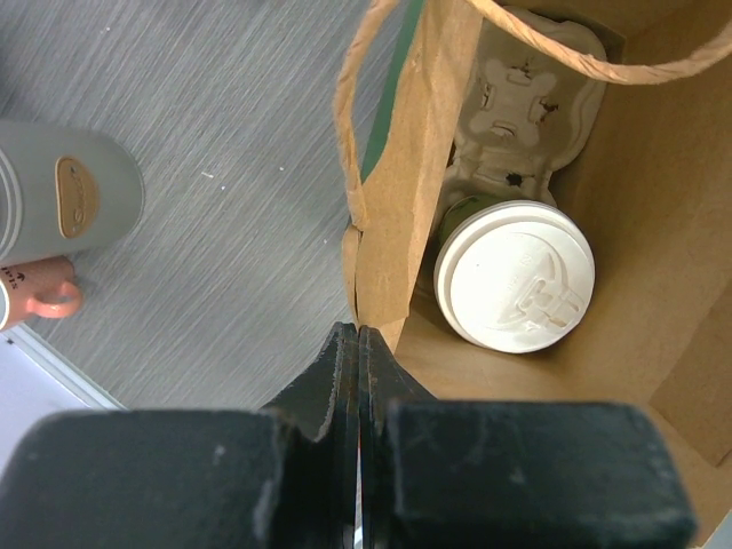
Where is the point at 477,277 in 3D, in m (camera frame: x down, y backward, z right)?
(0.000, -0.251, 0.062)

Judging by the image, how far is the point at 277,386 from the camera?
17.05 inches

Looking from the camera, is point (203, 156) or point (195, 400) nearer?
point (203, 156)

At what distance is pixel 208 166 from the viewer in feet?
1.29

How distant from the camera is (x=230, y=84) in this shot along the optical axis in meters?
0.38

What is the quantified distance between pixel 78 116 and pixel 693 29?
0.45 meters

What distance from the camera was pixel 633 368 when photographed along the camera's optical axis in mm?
212

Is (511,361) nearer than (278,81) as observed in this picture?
Yes

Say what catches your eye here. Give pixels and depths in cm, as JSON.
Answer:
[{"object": "pulp carrier", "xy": [520, 103], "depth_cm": 30.8}]

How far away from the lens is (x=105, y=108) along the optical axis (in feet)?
1.28

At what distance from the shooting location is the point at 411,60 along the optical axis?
15.9 cm

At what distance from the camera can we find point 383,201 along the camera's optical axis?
16.1 cm

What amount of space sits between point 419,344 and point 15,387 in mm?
458

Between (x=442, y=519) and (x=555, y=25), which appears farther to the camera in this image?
(x=555, y=25)

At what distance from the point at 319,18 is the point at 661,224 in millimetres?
296

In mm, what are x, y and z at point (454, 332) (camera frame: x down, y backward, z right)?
(35, -283, 55)

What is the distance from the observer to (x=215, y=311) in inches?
16.64

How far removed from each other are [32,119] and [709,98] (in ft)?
1.63
